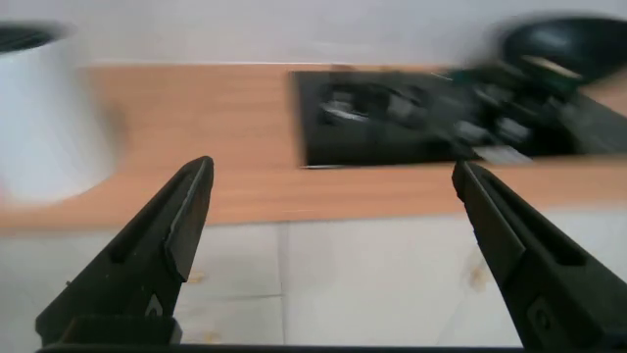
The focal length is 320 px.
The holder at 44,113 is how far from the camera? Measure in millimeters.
The z-distance from the camera to the holder at 44,113 is 387 millimeters.
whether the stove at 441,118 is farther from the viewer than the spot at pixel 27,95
Yes
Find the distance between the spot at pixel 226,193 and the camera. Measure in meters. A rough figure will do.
The depth of the spot at pixel 226,193 is 0.45 meters.
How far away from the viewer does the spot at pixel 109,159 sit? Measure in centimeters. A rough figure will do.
The distance from the camera to the spot at pixel 109,159 is 49 centimeters.
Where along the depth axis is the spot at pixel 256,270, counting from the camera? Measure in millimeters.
The spot at pixel 256,270 has a depth from the camera of 488 millimeters.
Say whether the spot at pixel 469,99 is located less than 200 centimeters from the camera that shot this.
Yes
